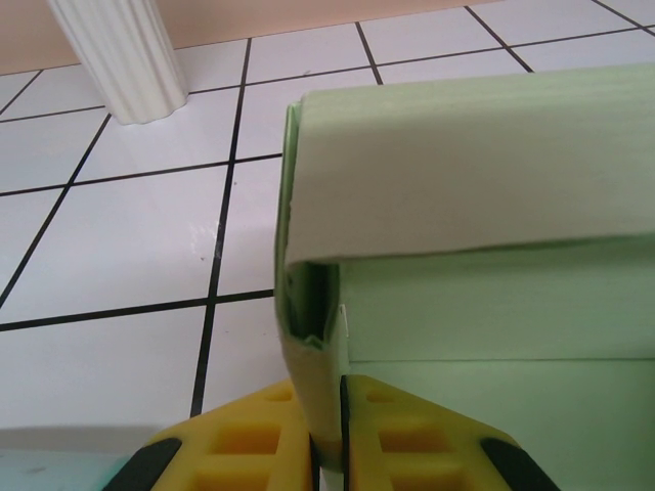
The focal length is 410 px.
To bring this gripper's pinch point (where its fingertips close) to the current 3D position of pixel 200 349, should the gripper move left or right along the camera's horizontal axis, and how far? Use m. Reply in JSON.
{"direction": "left", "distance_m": 0.049}

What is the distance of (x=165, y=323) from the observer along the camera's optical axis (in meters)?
0.163

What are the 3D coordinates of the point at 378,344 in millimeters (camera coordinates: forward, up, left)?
(132, -31, -17)

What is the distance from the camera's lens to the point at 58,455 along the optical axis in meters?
0.128

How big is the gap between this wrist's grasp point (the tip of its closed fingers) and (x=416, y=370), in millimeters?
53

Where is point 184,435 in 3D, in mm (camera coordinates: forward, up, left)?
(65, -30, 23)

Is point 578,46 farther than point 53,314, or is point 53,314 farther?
point 578,46

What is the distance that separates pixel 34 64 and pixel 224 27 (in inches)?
7.62

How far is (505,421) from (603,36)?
12.05 inches

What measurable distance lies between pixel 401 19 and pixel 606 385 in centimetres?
34.1

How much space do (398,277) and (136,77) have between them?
241 millimetres

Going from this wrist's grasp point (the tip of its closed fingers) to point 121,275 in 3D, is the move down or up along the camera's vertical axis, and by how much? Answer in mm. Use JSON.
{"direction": "up", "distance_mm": 21}

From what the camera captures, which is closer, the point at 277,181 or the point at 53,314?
the point at 53,314

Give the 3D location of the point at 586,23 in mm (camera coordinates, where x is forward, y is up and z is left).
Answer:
(313, 176, -204)

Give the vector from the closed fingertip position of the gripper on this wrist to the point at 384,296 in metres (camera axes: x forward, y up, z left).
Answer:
(0.019, 0.021, -0.015)

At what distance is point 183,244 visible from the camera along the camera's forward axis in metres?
0.194

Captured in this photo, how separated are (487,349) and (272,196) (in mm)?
127

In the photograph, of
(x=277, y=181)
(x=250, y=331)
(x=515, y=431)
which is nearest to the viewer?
(x=515, y=431)

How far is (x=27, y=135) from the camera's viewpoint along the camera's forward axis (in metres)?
0.291

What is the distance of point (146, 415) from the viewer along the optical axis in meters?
0.138

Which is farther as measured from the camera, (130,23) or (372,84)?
(372,84)

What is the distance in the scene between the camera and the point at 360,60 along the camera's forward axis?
312 millimetres

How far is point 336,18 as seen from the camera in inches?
15.23

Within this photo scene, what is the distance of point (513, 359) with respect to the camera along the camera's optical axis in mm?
137

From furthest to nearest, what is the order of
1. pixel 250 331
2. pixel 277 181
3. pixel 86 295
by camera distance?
pixel 277 181 → pixel 86 295 → pixel 250 331

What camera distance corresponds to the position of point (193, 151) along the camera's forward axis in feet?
0.820
